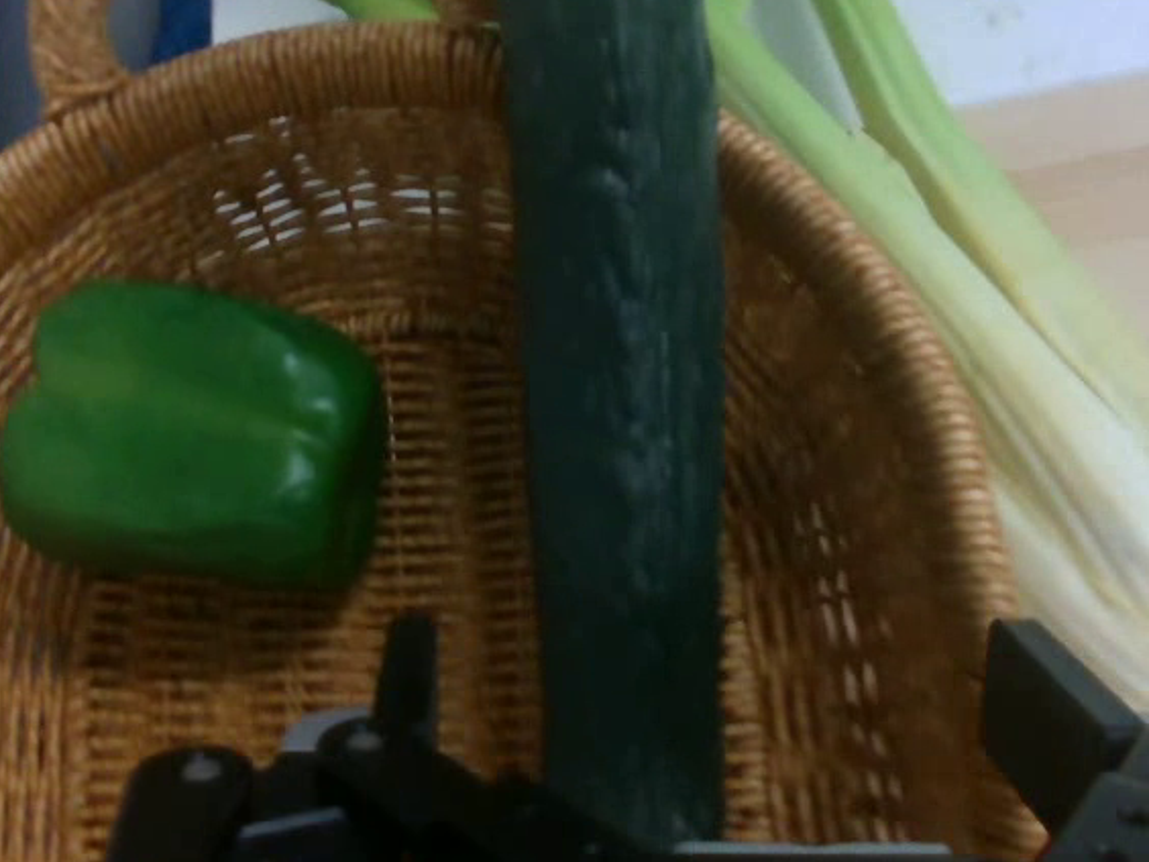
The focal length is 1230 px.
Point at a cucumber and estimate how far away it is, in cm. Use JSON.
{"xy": [620, 349], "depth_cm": 23.1}
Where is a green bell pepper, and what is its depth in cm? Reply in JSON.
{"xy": [194, 433], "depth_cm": 26.6}
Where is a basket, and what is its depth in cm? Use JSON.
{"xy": [864, 555], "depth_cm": 26.4}
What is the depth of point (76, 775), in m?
0.32
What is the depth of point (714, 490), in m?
0.24
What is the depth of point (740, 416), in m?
0.29
